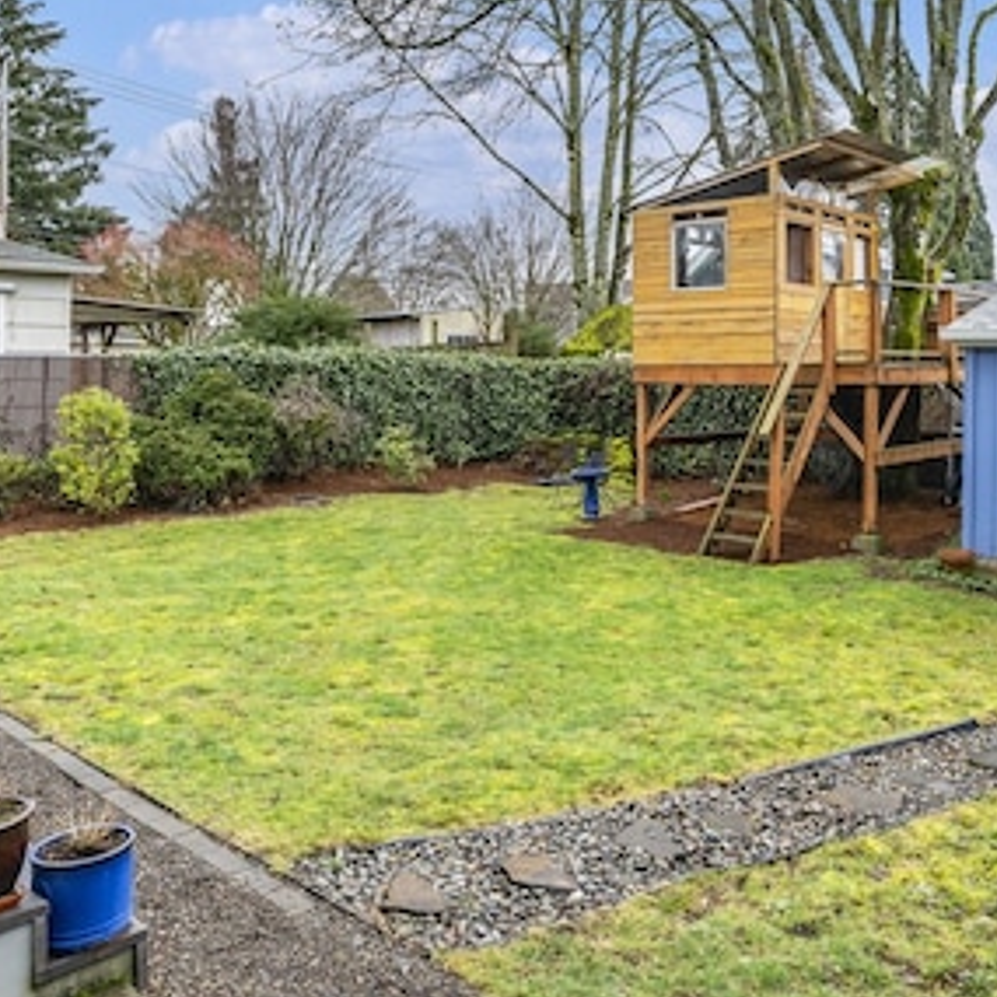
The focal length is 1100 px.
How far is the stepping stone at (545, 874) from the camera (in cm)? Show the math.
Edges: (501, 868), (577, 879)
Real size ≈ 25.9 cm
Size in the image = √((577 - 501)² + (879 - 868)²) = 77 px
Distance = focal length · real size / size in the image = 1100 · 25.9 / 77 = 370.0 cm
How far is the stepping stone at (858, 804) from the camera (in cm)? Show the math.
Edges: (823, 797), (902, 801)
Real size ≈ 31.9 cm
Size in the image = √((902 - 823)² + (801 - 797)²) = 79 px
Distance = focal length · real size / size in the image = 1100 · 31.9 / 79 = 444.2 cm
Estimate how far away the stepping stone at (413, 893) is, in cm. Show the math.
Edges: (379, 893), (448, 901)
Real size ≈ 22.2 cm
Size in the image = √((448 - 379)² + (901 - 893)²) = 69 px
Distance = focal length · real size / size in the image = 1100 · 22.2 / 69 = 353.9 cm
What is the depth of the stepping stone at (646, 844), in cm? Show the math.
Edges: (617, 843), (680, 843)
Real size ≈ 23.1 cm
Size in the image = 680 - 617 = 63 px
Distance = focal length · real size / size in the image = 1100 · 23.1 / 63 = 403.3 cm
